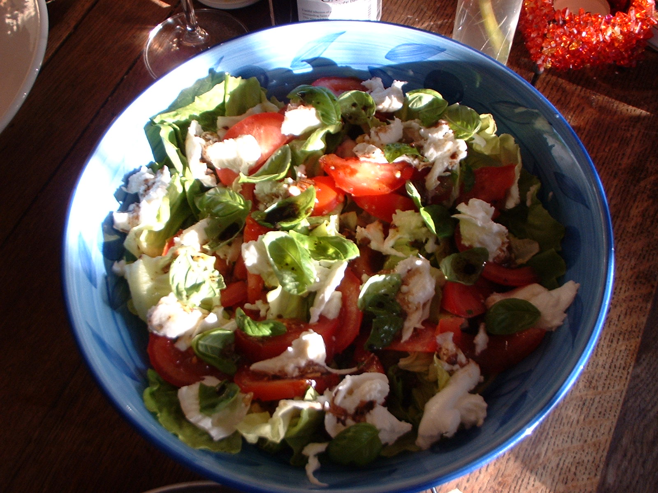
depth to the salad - 41.8 centimeters
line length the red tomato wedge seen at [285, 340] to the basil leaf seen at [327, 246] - 5.8 centimeters
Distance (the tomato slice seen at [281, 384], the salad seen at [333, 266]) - 7.4 centimeters
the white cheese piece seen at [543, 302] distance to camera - 40.1 centimeters
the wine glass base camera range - 56.2 centimeters
